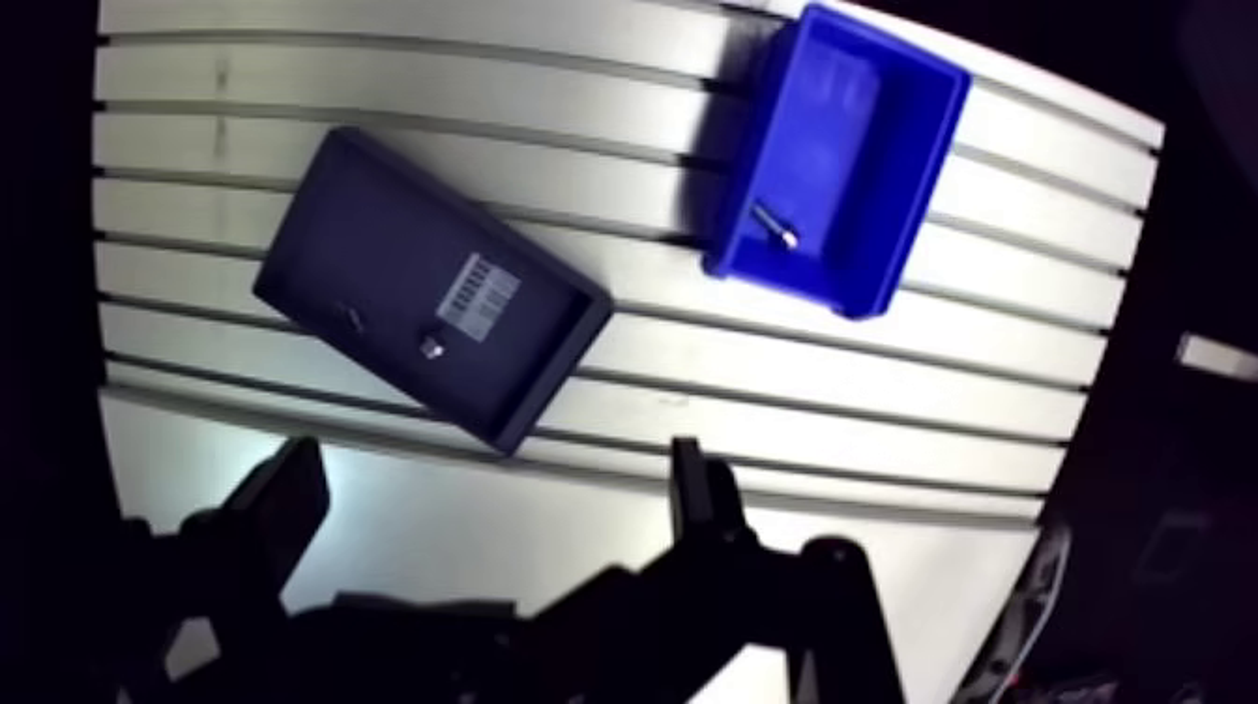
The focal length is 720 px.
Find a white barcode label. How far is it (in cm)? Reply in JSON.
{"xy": [478, 296], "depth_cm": 45.6}
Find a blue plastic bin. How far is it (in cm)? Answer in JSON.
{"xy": [858, 96], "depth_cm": 41.2}
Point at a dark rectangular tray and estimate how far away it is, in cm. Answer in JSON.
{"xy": [399, 272], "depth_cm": 45.0}
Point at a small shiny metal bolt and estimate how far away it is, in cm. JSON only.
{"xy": [789, 240], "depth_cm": 43.8}
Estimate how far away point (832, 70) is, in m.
0.406
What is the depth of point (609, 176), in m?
0.433
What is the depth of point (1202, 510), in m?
1.643
